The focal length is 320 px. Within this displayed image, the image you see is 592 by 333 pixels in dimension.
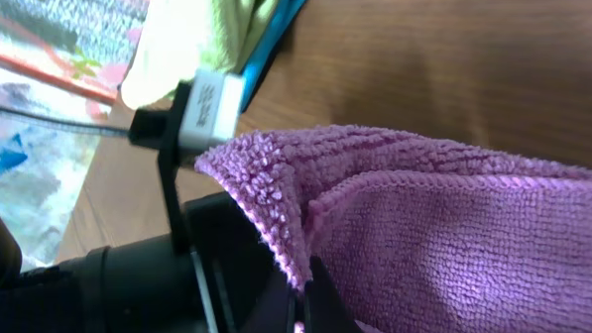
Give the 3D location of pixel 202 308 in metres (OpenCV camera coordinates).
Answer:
(-0.033, 0.051, 0.114)

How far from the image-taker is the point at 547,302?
0.110 meters

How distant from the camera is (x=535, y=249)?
116 mm

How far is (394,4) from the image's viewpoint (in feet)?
0.722

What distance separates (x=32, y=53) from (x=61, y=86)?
0.088 metres

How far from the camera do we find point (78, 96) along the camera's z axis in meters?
0.798

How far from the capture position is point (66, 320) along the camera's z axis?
10.3 cm

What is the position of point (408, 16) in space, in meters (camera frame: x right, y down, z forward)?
(0.074, -0.099, 0.210)

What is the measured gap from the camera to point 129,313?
108 mm

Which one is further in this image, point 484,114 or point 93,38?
point 93,38

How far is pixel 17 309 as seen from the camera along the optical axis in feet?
0.333

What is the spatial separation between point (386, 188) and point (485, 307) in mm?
55

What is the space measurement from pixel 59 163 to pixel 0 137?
5.04 inches

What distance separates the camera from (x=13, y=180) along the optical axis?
787mm

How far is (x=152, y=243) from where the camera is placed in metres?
0.130

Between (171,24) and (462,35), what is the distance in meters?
0.247

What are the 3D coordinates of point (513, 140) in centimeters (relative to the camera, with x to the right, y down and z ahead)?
(10.3, -1.2, 15.2)

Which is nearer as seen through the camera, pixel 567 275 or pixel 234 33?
pixel 567 275

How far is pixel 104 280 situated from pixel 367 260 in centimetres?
9.9

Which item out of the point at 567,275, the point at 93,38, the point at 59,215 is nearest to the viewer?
the point at 567,275

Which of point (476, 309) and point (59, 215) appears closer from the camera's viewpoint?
point (476, 309)

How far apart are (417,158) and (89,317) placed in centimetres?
13.9

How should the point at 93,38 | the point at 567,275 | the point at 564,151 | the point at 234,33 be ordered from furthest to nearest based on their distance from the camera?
1. the point at 93,38
2. the point at 234,33
3. the point at 564,151
4. the point at 567,275
